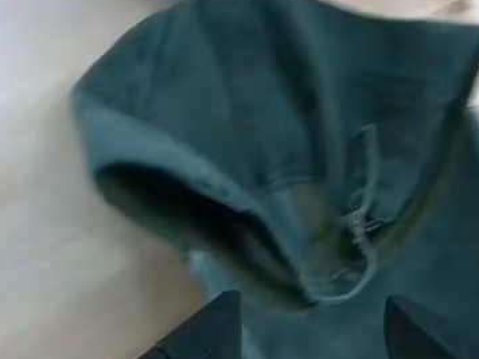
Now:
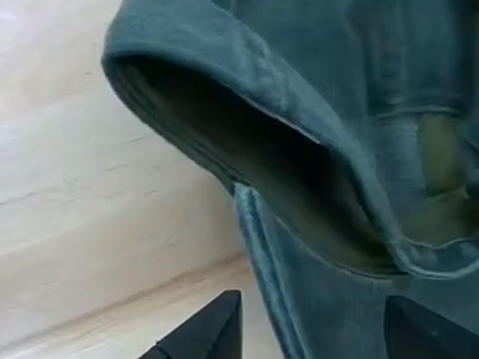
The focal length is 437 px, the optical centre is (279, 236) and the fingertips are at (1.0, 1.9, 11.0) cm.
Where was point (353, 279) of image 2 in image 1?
[280, 315]
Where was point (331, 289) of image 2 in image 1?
[267, 325]
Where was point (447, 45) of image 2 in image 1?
[297, 133]
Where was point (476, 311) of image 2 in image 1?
[369, 322]
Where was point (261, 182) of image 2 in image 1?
[205, 247]
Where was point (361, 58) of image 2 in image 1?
[243, 149]
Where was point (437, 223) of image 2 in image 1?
[325, 261]
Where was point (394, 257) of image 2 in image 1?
[304, 291]
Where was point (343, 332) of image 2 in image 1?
[284, 358]
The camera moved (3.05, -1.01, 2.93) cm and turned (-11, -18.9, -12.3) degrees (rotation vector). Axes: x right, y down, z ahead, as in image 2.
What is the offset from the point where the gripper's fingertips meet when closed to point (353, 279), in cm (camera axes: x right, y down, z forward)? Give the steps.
In image 1: (280, 315)
Lens distortion: small
With the camera's turn undone = (280, 315) rotated by (11, 18.9, 12.3) degrees = (419, 246)
Shift in x = 419 - 353 = 66 px
Pixels from centre = 419 - 279 = 140 px
Depth = (focal length * move right - pixels from centre * move ahead) / shift = (437 * 3.05 - 140 * 2.93) / 66 = (1332.85 - 410.2) / 66 = 922.65 / 66 = 14.0 cm
Right of the camera = (x - centre x) * depth / focal length = (353 - 279) * 14.0 / 437 = 2.4 cm
Down from the camera = (y - centre y) * depth / focal length = (279 - 236) * 14.0 / 437 = 1.4 cm
Offset = (right, down, depth) - fingertips = (2.4, 1.4, 14.0) - (1.0, 1.9, 11.0) = (1.4, -0.5, 3.0) cm
Between the fingers? no
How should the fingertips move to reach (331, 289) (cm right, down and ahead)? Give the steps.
In image 1: (267, 325)
Lens distortion: small
With the camera's turn undone = (267, 325) rotated by (11, 18.9, 12.3) degrees = (403, 253)
Shift in x = 403 - 331 = 72 px
Pixels from centre = 403 - 279 = 124 px
Depth = (focal length * move right - pixels from centre * move ahead) / shift = (437 * 3.05 - 124 * 2.93) / 72 = (1332.85 - 363.32) / 72 = 969.53 / 72 = 13.5 cm
Right of the camera = (x - centre x) * depth / focal length = (331 - 279) * 13.5 / 437 = 1.6 cm
Down from the camera = (y - centre y) * depth / focal length = (289 - 236) * 13.5 / 437 = 1.6 cm
Offset = (right, down, depth) - fingertips = (1.6, 1.6, 13.5) - (1.0, 1.9, 11.0) = (0.6, -0.3, 2.5) cm
Between the fingers? no
